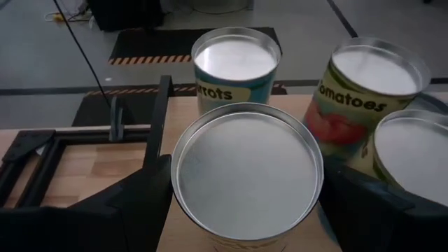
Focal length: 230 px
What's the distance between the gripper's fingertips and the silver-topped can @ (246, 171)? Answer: around 0.008 m
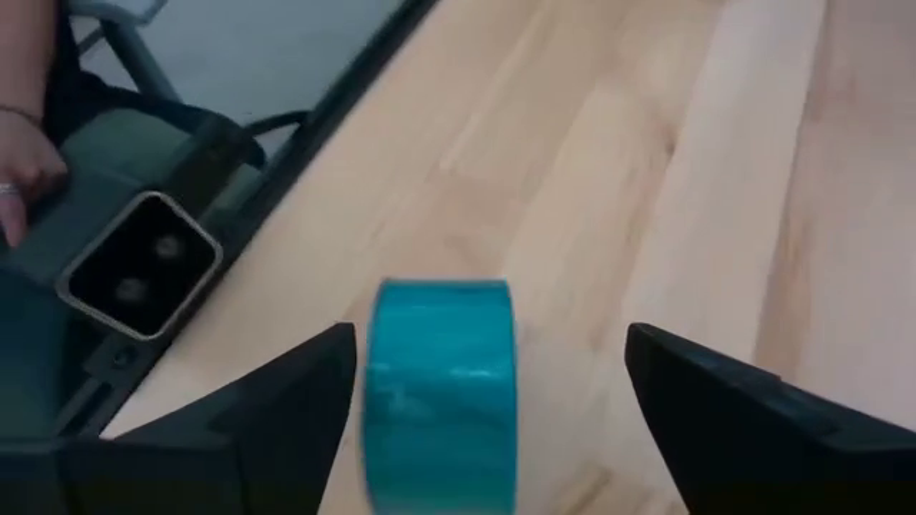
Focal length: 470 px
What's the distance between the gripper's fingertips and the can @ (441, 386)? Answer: around 0.018 m
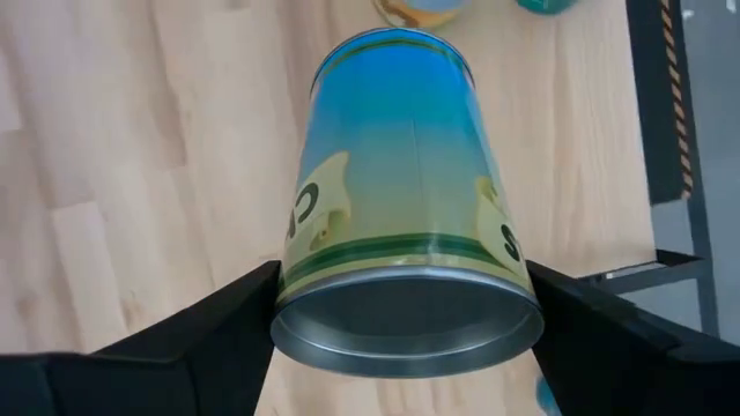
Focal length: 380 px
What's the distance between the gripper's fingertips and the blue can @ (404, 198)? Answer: around 0.033 m
